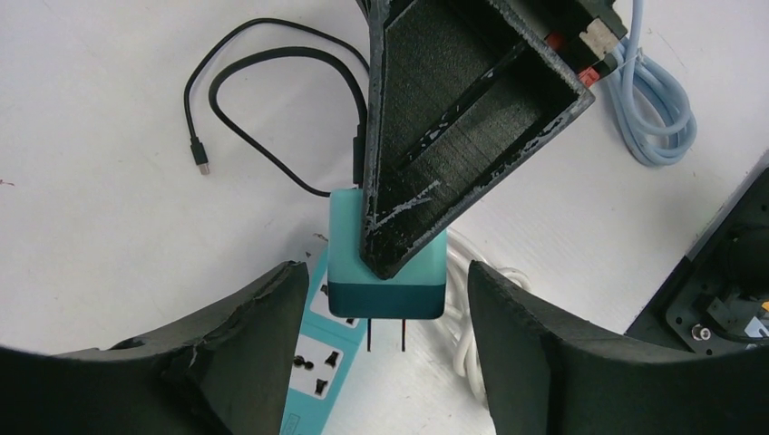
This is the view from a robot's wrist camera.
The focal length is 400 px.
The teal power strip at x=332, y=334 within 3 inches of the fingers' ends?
no
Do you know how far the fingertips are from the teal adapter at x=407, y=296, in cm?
2.2 centimetres.
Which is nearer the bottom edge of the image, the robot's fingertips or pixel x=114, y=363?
Pixel x=114, y=363.
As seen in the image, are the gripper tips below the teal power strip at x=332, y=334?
No.
